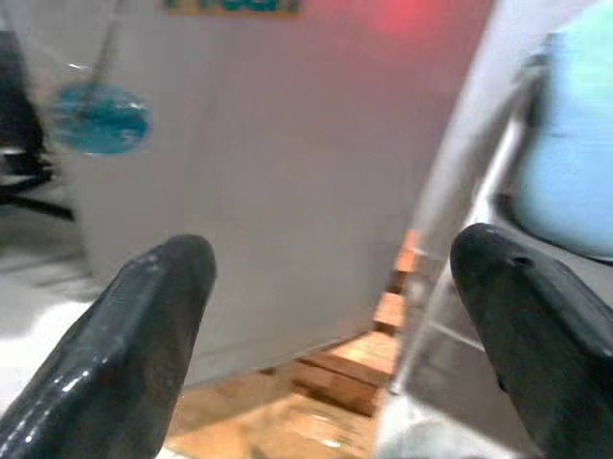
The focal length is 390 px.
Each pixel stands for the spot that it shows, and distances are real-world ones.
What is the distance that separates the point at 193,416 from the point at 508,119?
0.983 m

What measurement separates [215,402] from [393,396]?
1.351 feet

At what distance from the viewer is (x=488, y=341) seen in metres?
0.085

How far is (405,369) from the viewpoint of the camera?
0.904 metres

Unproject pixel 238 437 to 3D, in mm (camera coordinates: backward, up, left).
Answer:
(-807, -438, 148)

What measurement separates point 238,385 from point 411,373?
1.398ft

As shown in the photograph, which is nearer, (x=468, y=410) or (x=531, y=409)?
(x=531, y=409)

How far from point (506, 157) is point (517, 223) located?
0.145m

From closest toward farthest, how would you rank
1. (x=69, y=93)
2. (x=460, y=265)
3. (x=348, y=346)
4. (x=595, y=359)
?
(x=595, y=359)
(x=460, y=265)
(x=69, y=93)
(x=348, y=346)

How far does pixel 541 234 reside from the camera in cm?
78.2

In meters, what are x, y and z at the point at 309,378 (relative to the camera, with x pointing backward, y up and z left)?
(-0.865, -0.335, -0.002)

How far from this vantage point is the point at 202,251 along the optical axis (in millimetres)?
90

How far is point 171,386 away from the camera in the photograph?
0.073 meters

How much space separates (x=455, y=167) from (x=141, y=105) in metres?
0.849

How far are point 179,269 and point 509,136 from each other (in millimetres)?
919

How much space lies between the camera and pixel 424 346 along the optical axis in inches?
40.57

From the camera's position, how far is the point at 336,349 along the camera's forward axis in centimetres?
79.8

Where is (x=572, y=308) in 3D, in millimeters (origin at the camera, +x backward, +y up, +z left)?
(-64, -13, -44)

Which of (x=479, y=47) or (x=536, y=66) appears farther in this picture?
(x=536, y=66)

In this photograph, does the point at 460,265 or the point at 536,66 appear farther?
the point at 536,66

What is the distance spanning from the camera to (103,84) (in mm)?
332

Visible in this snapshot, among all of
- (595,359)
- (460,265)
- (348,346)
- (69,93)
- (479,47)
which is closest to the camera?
(595,359)

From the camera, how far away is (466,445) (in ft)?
2.781
